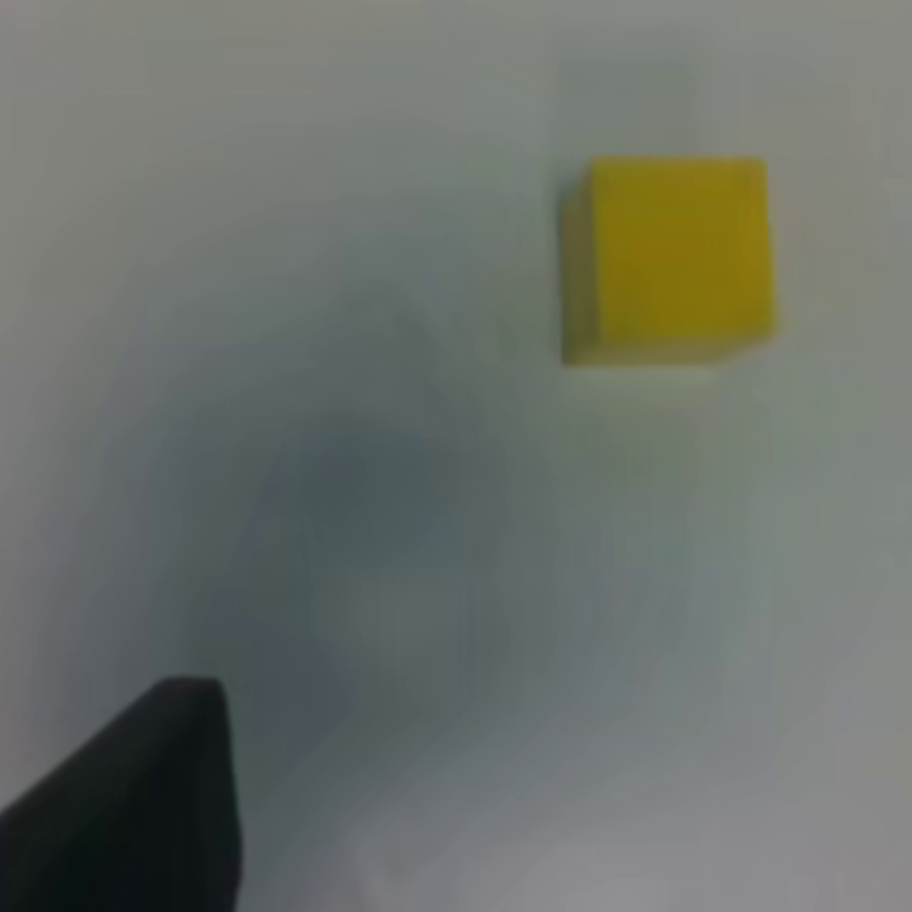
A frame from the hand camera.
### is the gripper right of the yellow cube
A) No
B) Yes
A)

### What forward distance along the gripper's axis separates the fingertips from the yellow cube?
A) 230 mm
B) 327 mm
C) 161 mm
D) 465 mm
C)

